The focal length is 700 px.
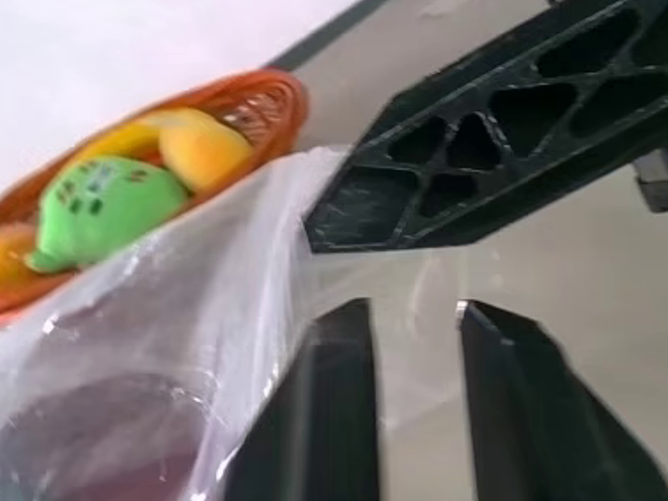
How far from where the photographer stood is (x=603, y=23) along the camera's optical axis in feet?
0.330

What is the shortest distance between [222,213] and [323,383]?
0.387ft

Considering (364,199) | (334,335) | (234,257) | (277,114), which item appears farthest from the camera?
(277,114)

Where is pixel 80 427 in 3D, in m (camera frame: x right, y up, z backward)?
(-0.065, -0.046, -0.179)

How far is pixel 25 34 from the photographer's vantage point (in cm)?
62.1

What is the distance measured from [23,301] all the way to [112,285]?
0.585 ft

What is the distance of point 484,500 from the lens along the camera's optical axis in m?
0.079

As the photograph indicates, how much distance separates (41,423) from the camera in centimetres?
17.8

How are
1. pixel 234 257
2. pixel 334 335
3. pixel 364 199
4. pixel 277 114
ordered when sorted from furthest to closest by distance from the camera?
1. pixel 277 114
2. pixel 234 257
3. pixel 364 199
4. pixel 334 335

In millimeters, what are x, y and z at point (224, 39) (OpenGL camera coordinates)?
(-108, 209, -706)

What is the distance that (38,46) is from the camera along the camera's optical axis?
2.055 ft

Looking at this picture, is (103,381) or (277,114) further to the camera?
(277,114)

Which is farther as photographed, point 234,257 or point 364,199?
point 234,257

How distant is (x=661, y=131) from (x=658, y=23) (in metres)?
0.016

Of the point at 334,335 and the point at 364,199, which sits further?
the point at 364,199

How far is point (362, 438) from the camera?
0.071 meters

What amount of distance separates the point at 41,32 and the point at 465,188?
61.3 centimetres

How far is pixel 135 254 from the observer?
0.200 metres

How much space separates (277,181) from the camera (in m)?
0.164

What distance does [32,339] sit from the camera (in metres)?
0.193

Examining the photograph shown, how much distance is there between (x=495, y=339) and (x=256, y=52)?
0.680m

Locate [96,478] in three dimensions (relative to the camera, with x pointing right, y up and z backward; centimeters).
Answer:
(-6.0, -5.8, -17.5)

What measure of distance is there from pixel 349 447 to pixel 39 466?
134 millimetres
